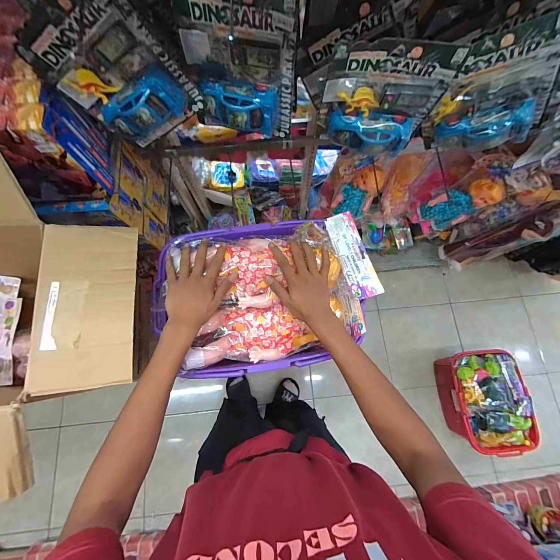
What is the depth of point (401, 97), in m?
0.45
